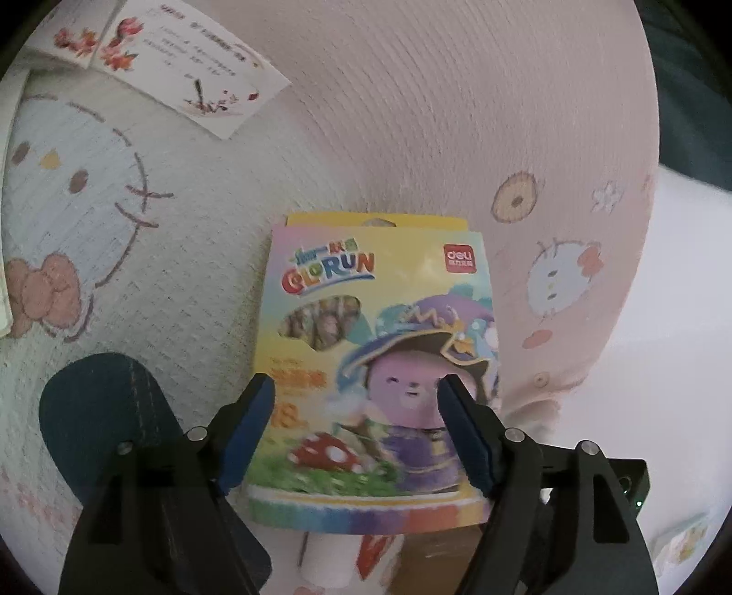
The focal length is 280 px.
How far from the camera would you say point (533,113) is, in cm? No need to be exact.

The camera is 16 cm from point (533,113).

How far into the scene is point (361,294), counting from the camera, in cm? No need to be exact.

Estimated at 16 cm.

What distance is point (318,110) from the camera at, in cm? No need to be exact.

16 cm or so.

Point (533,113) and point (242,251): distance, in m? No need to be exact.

Looks like 0.26 m.

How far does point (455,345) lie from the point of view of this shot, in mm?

That's 144 mm.

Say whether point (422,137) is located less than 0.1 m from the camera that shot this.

No.

